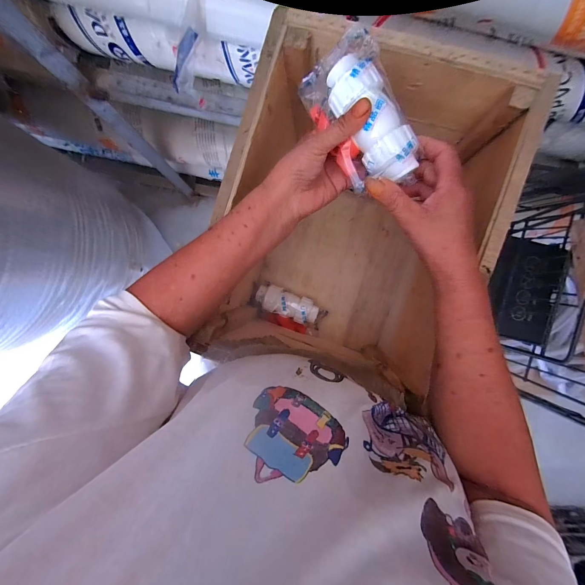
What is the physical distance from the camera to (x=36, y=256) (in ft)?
1.794

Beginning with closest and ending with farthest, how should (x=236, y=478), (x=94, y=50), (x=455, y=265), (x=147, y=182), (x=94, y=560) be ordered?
(x=94, y=560) < (x=236, y=478) < (x=455, y=265) < (x=94, y=50) < (x=147, y=182)

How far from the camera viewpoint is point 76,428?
0.152m

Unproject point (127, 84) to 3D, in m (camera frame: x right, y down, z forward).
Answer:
(-0.316, -0.399, 0.528)

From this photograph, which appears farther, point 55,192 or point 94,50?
point 55,192

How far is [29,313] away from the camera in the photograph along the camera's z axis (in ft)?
1.900

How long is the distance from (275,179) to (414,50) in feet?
0.677

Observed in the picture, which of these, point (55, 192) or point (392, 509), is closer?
point (392, 509)

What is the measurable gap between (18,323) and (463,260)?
796 mm

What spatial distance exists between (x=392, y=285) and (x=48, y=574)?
53.9 cm

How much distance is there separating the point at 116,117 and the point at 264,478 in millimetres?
754

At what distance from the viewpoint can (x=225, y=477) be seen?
14.5cm

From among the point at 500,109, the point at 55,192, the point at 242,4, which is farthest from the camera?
the point at 55,192

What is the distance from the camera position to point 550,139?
51.5 cm

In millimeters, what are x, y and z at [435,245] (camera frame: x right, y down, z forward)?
(130, -42, 251)

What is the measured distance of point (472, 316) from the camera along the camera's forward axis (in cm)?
24.5

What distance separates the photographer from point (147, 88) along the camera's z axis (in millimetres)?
531

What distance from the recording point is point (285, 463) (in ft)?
0.538

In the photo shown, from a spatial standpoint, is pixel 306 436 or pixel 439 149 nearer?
pixel 306 436

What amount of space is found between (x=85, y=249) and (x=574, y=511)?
2511 millimetres

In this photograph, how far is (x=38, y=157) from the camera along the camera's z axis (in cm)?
57.9

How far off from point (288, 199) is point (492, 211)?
217 millimetres

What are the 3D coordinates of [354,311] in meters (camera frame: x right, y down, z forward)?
(0.125, 0.037, 0.558)
